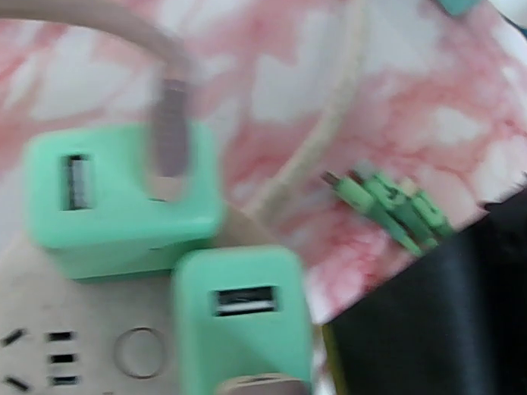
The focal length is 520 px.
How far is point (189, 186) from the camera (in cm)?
10.1
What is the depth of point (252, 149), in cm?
18.3
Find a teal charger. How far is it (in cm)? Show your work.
Pixel: (92, 211)
Edges: (25, 211), (221, 191)
Apparent size = sqrt((221 - 25)^2 + (211 - 191)^2) = 197 px
Actual size: about 4.0 cm
Distance = focal length * actual size / apparent size = 520 * 4.0 / 197 = 10.6 cm
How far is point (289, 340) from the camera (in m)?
0.10
